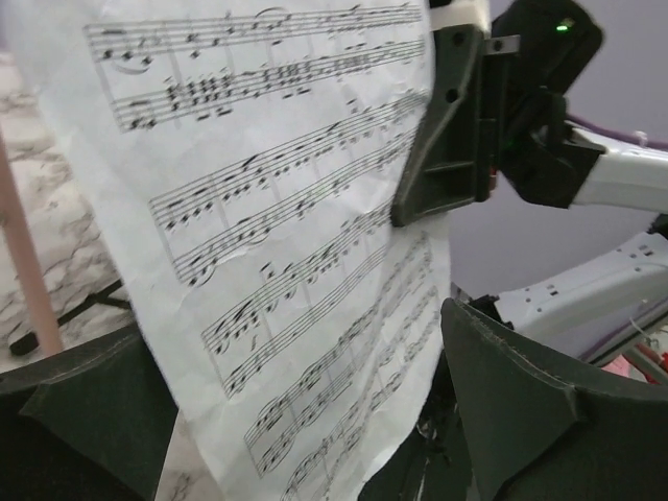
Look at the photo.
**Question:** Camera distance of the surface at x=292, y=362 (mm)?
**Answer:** 157 mm

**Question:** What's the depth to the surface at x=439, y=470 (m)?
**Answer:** 0.474 m

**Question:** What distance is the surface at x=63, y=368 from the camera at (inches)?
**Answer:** 3.3 in

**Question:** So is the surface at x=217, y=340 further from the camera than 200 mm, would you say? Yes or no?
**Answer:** no

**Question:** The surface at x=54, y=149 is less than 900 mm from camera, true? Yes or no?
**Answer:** yes

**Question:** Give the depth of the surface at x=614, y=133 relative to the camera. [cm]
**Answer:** 36.7 cm

